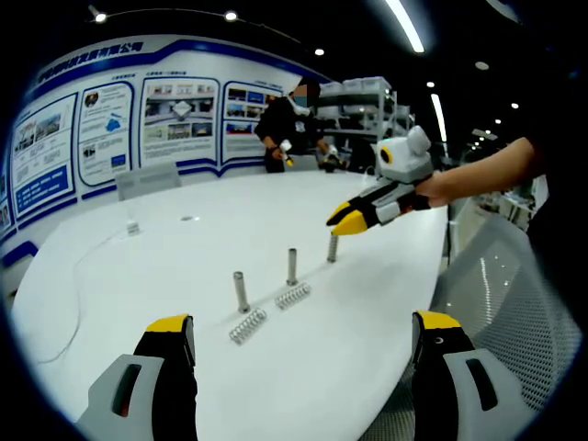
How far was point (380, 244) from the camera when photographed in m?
0.417

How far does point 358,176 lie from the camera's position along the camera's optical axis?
1.551 m

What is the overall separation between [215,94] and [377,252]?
245.4cm

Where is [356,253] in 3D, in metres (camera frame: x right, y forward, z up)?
(0.115, 0.380, -0.056)

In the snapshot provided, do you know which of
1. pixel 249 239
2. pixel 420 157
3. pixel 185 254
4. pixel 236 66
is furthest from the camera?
pixel 236 66

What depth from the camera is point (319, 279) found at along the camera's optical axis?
29.9 cm

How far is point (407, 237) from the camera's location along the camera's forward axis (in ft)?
1.494

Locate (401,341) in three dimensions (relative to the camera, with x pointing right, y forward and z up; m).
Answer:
(0.122, 0.182, -0.140)

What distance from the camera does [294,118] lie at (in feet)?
4.677

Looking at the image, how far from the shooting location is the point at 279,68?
223.1cm

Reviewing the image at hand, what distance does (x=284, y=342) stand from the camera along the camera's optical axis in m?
0.189

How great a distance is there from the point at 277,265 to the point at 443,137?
4.878 m

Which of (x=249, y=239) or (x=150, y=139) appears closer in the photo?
(x=249, y=239)

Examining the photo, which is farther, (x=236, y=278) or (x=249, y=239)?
(x=249, y=239)

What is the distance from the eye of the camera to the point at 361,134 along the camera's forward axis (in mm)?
2155

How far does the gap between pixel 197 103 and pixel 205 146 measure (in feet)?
1.819

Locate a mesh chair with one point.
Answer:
[496,304]

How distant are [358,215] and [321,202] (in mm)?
473
